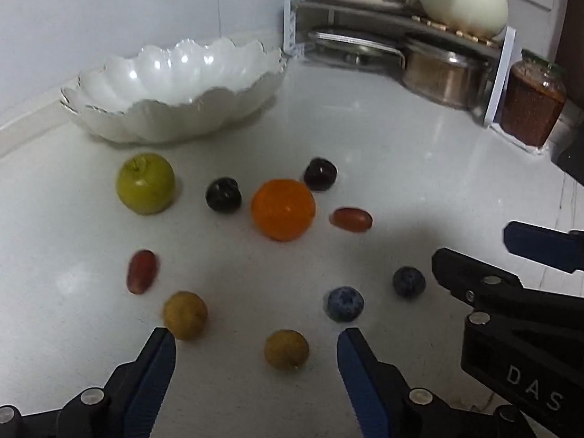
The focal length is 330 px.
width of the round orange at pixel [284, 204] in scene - 4.5 cm
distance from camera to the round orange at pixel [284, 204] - 21.5 cm
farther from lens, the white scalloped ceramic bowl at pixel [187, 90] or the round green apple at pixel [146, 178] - The white scalloped ceramic bowl
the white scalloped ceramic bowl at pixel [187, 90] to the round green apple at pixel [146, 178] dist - 27.4 cm
